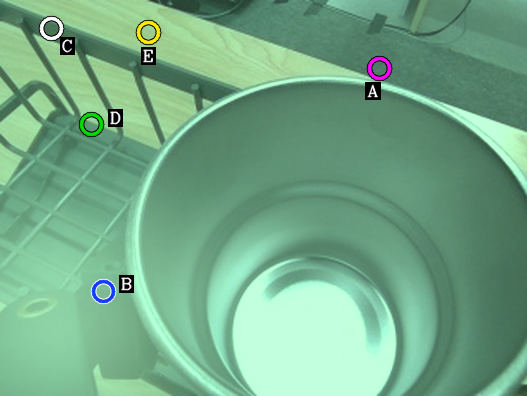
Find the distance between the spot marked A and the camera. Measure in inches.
50.6 inches
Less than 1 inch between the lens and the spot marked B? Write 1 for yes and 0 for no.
0
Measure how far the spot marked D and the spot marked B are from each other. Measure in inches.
6.5 inches
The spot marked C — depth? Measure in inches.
5.8 inches
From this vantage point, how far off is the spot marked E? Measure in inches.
12.3 inches
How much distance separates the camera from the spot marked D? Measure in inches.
8.2 inches
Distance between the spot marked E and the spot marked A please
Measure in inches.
45.5 inches
